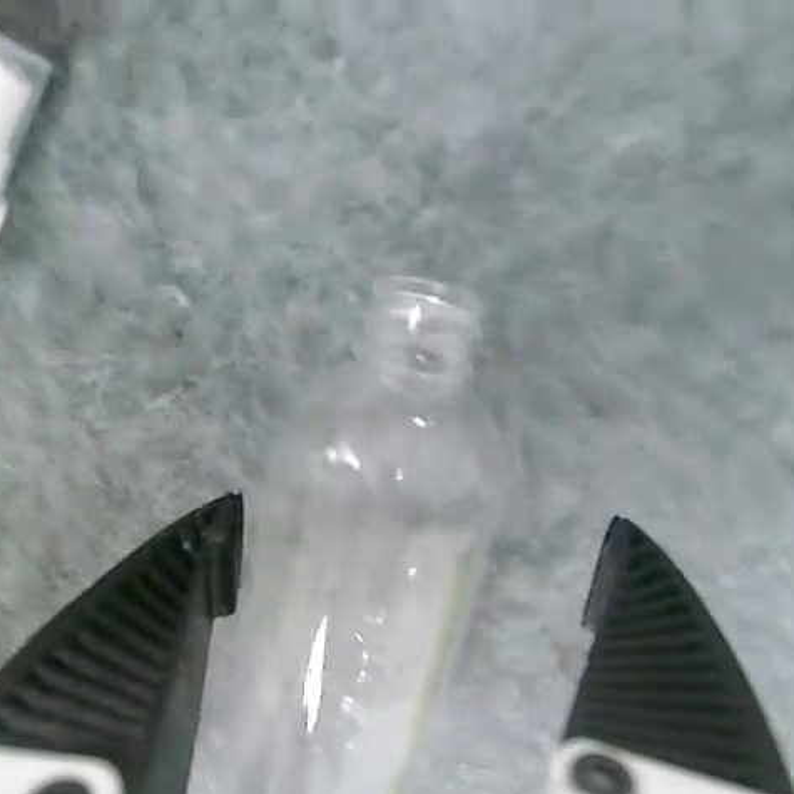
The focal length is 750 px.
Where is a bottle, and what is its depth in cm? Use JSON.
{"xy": [388, 483], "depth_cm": 16.1}
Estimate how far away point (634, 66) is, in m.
0.131
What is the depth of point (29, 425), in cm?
15.4
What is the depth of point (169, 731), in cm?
9.1
